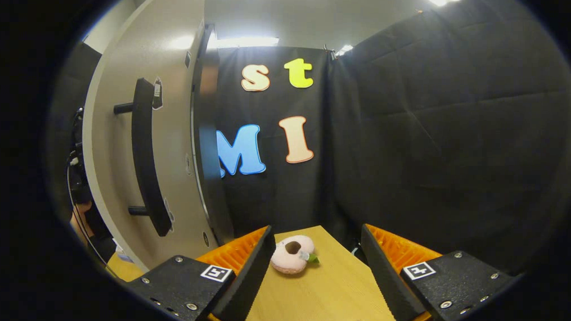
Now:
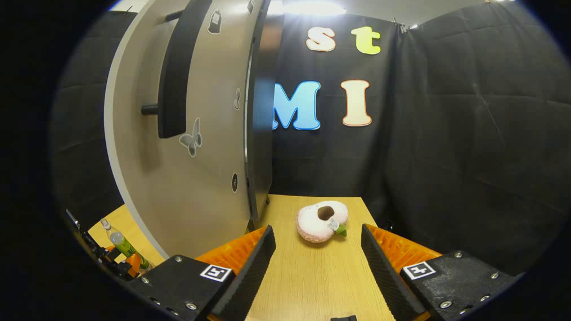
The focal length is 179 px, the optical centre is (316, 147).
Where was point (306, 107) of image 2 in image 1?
[249, 151]
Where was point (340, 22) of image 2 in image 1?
[272, 56]
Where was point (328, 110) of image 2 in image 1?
[270, 151]
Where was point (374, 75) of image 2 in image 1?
[309, 108]
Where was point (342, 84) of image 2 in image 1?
[280, 122]
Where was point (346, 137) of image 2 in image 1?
[292, 173]
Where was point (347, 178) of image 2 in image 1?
[303, 211]
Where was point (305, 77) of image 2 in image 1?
[244, 120]
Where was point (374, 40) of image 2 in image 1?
[306, 72]
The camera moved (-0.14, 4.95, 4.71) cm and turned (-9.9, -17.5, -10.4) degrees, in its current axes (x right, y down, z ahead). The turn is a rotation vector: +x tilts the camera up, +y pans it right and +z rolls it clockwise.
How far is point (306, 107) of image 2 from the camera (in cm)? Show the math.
In image 1: (249, 151)
Lens distortion: too large to triangulate
Depth ≈ 87.5 cm
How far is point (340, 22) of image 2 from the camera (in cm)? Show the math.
In image 1: (272, 56)
Lens distortion: too large to triangulate
Depth ≈ 87.1 cm
